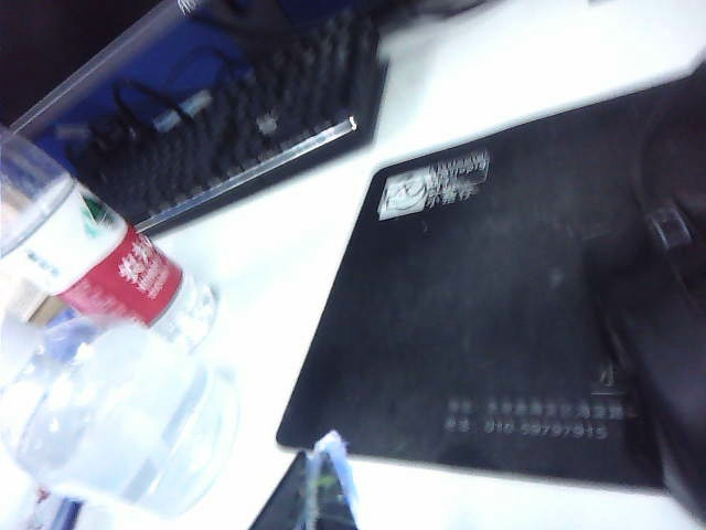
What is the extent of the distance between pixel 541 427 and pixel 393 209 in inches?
6.91

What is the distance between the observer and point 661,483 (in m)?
0.157

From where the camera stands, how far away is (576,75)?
0.311 metres

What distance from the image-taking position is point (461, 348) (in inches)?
9.10

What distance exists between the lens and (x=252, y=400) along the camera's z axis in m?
0.291

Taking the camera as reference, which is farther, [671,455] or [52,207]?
[52,207]

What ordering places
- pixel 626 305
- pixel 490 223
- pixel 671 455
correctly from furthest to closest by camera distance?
pixel 490 223
pixel 626 305
pixel 671 455

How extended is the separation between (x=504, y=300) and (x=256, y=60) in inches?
16.65

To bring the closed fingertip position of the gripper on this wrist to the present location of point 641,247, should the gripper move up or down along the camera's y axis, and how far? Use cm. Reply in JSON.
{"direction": "up", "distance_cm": 4.3}

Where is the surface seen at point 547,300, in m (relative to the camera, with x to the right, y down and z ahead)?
(0.083, 0.017, 0.222)

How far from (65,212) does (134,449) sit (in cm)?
14.3

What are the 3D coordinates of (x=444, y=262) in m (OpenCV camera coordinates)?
(0.046, -0.001, 0.272)

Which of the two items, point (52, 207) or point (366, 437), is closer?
point (366, 437)

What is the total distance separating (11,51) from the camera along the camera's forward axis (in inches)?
18.05

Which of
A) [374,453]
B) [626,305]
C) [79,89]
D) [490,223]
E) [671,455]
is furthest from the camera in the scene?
[79,89]

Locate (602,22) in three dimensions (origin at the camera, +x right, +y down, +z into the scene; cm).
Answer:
(16.0, -15.8, 33.0)

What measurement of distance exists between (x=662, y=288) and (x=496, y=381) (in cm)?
7.5

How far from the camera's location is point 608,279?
0.184 m

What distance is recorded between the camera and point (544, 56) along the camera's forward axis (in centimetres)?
34.2

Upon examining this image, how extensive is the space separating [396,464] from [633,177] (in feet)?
0.562

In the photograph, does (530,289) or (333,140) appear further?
(333,140)

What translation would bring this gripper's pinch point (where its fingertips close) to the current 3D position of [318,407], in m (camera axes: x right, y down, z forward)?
(-0.012, 0.037, 0.161)

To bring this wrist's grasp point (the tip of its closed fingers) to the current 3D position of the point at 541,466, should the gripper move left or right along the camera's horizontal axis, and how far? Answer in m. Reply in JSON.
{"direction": "right", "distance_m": 0.075}

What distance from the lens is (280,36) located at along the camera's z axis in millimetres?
507

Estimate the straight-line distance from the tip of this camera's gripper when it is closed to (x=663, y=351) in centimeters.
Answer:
11.6

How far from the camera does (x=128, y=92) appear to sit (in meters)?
0.614

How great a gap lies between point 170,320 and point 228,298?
48mm
